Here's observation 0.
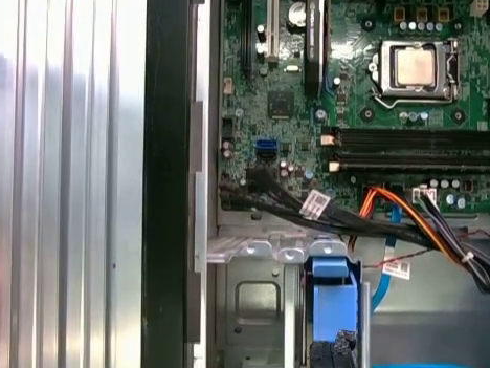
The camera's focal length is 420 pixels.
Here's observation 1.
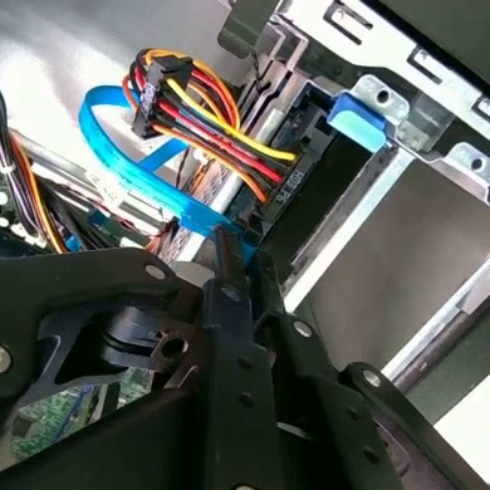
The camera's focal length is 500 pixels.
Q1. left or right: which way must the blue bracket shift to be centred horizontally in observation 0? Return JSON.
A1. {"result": "left"}

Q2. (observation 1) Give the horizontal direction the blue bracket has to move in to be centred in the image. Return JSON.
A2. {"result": "left"}

